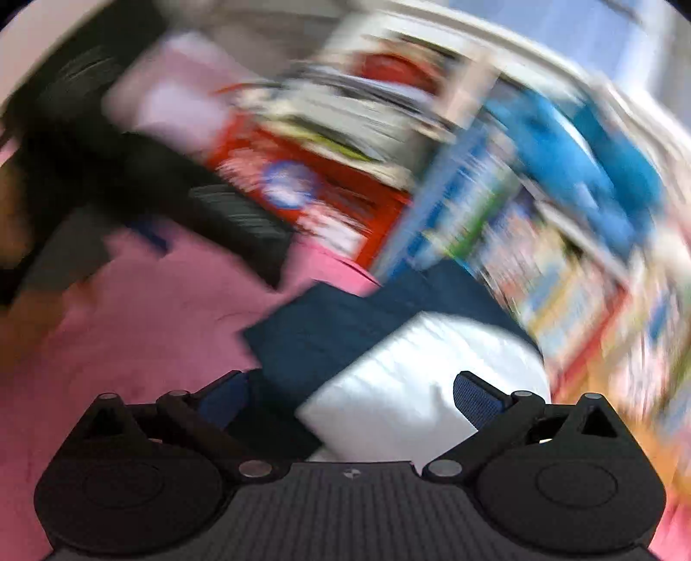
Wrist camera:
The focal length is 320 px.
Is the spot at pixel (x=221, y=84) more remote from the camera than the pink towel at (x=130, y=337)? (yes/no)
yes

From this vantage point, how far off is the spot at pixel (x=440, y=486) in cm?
5.0 cm or so.

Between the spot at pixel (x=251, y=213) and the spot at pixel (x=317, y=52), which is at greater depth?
The spot at pixel (x=317, y=52) sits farther back.

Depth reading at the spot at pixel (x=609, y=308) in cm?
About 36.8 cm.

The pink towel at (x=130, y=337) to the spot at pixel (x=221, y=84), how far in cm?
Looks like 47.7 cm.

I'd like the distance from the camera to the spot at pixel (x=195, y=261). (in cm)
Its depth is about 25.8 cm.

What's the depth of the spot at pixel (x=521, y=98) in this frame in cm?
The camera is 36.3 cm from the spot at pixel (x=521, y=98).

